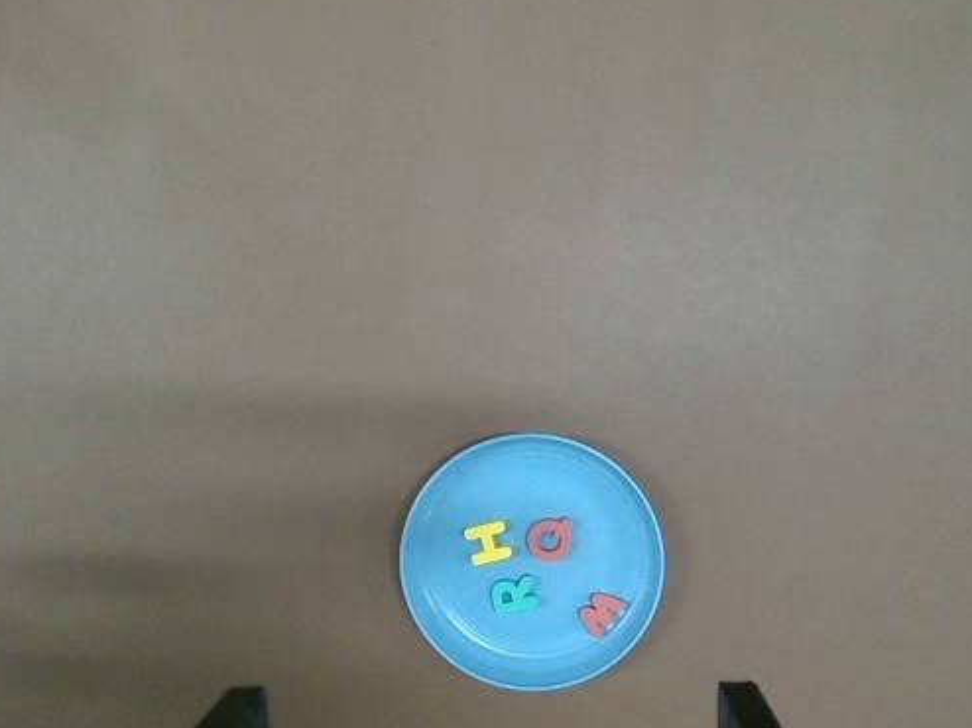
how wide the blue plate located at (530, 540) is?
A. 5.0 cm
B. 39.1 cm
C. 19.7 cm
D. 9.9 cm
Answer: C.
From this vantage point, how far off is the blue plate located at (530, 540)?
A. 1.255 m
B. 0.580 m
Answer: B.
